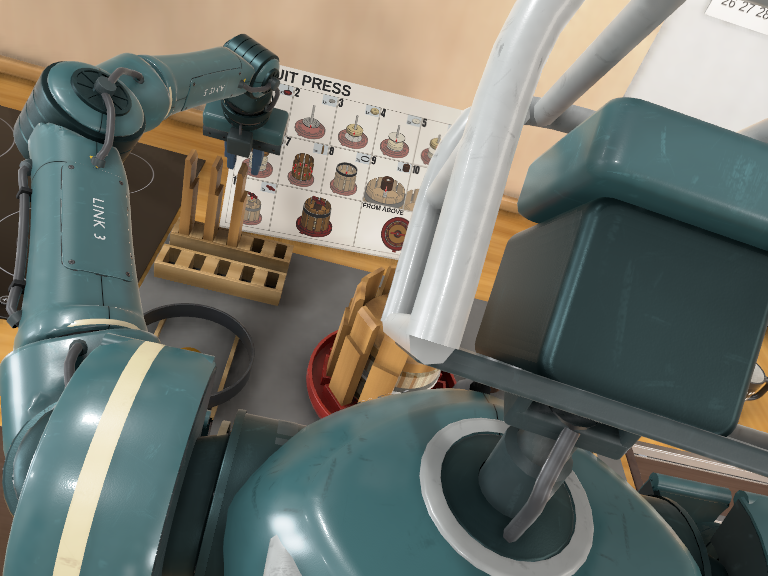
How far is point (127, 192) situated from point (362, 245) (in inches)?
28.24

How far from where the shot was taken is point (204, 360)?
38.8cm

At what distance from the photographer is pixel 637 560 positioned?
341 millimetres

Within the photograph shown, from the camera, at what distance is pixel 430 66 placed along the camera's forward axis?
1.308 metres

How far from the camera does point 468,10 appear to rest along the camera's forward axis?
123.5 centimetres

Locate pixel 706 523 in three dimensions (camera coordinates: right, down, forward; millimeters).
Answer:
(254, 185, 495)

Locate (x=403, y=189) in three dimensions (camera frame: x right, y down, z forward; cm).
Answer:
(3.7, -18.8, 119.9)

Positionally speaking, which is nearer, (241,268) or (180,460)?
(180,460)

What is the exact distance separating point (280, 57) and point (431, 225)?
3.563 feet

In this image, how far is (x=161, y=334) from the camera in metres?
0.908

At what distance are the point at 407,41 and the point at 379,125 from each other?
236mm

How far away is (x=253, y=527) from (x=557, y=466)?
0.520ft

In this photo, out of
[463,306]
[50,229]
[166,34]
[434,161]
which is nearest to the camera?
[463,306]

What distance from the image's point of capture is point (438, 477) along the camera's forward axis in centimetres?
34.3

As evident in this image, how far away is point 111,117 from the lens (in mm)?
503

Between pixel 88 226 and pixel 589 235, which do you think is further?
pixel 88 226

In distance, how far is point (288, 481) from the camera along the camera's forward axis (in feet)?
1.093

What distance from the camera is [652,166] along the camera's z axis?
8.56 inches

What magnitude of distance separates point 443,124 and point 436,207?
0.888 metres

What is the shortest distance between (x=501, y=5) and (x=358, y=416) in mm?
1082

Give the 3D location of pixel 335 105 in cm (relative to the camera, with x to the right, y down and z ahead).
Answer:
(-8.8, -33.2, 114.4)

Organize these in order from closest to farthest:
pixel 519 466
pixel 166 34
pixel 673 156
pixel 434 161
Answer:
pixel 673 156, pixel 519 466, pixel 434 161, pixel 166 34

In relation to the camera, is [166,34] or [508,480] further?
[166,34]
